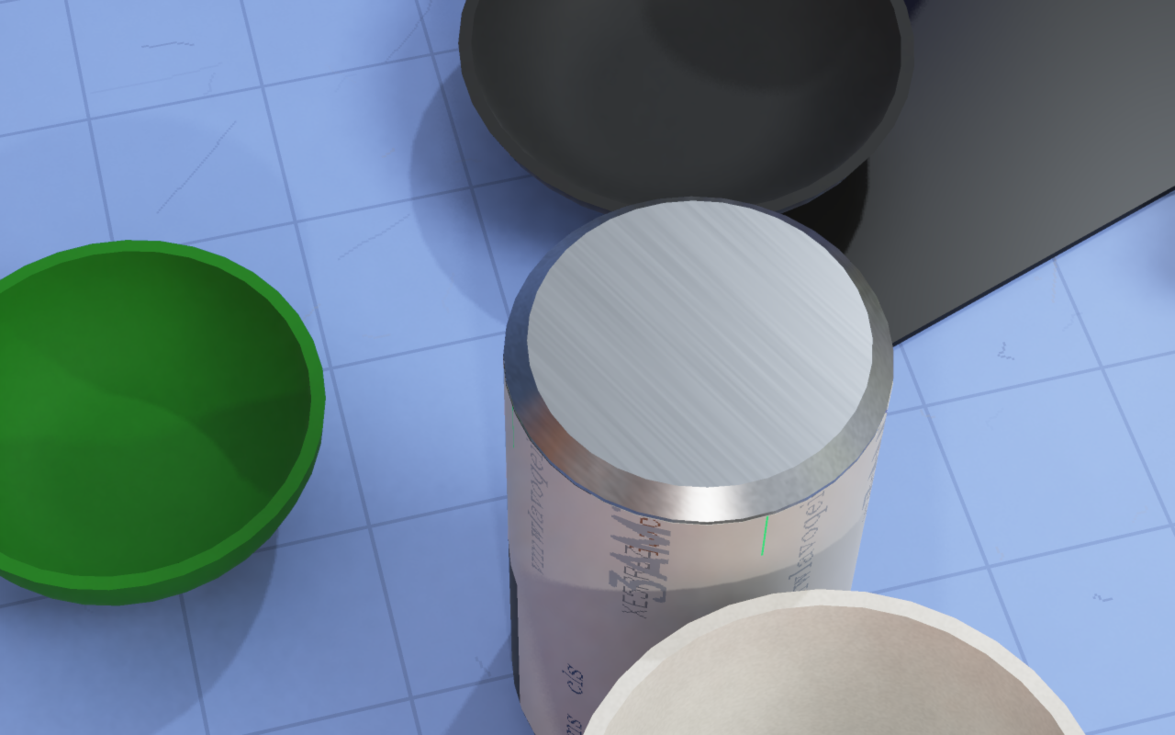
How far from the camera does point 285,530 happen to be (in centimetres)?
54.5

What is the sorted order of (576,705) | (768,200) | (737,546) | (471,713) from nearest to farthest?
(737,546), (576,705), (471,713), (768,200)

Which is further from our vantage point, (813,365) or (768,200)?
(768,200)

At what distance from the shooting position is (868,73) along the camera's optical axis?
59.6 cm

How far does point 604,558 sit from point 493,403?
138 mm

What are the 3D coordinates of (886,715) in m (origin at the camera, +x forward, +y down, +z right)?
(0.445, 0.061, 0.052)

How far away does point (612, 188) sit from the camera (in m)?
0.586

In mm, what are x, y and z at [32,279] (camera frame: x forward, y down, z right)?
(544, -19, -119)

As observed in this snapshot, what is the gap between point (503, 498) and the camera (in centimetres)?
55.0

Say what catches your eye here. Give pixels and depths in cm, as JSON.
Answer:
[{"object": "bowl", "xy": [688, 94], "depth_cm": 60.5}]

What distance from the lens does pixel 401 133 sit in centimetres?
60.5

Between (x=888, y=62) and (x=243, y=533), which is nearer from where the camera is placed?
(x=243, y=533)

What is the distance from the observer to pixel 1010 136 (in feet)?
1.981

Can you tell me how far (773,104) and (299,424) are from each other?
144 millimetres

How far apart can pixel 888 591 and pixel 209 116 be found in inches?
7.87

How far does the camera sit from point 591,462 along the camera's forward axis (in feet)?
1.357

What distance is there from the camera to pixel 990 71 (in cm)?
61.5

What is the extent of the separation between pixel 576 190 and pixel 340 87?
81 mm
